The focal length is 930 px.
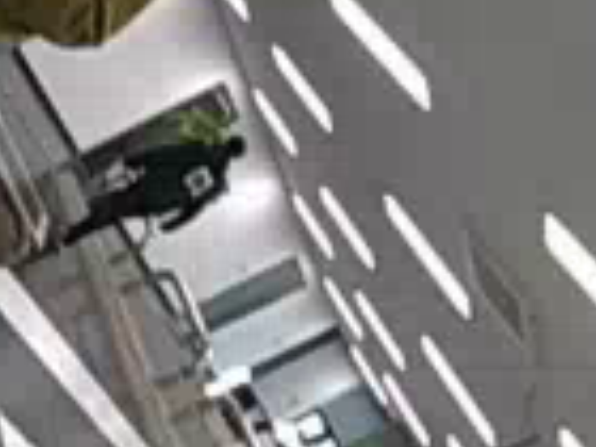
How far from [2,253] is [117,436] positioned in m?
4.384

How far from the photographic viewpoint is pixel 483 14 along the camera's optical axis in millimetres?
4547

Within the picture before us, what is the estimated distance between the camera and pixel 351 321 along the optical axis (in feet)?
30.331

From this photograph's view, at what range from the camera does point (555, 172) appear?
4709 mm

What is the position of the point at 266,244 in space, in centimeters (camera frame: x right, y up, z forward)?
(-34.2, -19.8, 909.3)

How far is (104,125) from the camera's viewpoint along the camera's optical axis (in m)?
9.327

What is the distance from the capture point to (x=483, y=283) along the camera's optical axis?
6516 millimetres

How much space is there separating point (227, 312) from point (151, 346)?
108.4 cm

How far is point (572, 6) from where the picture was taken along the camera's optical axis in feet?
12.300

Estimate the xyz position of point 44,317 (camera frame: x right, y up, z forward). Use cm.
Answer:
(-158.4, -59.3, 567.3)

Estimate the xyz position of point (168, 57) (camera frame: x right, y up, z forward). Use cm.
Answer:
(-134.4, 171.2, 940.5)

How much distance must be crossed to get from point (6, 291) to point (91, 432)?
999 millimetres

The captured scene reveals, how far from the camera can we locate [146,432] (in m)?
7.291

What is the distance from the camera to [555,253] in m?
5.193

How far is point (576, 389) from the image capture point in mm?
6175
